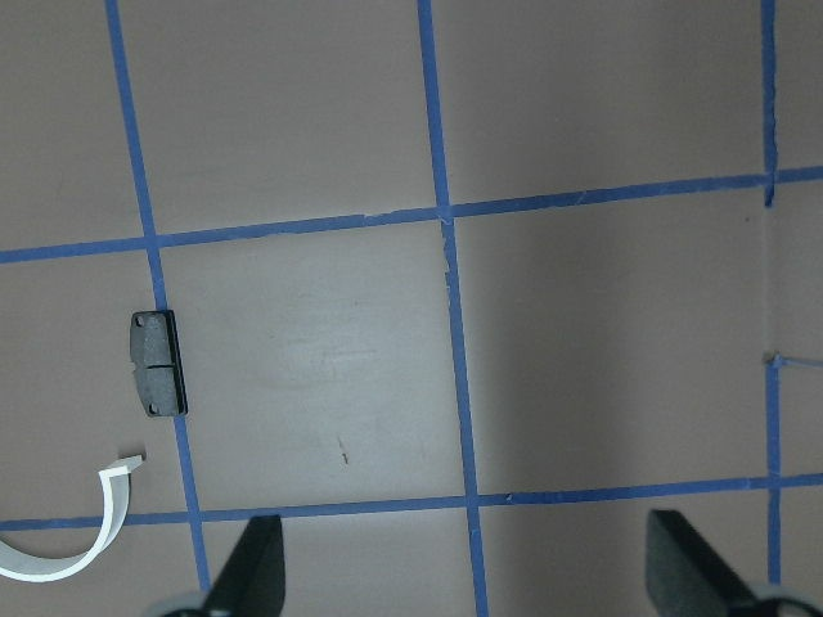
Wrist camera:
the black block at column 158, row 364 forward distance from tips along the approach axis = 32.7 centimeters.
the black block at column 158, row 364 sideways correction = 22.5 centimeters to the left.
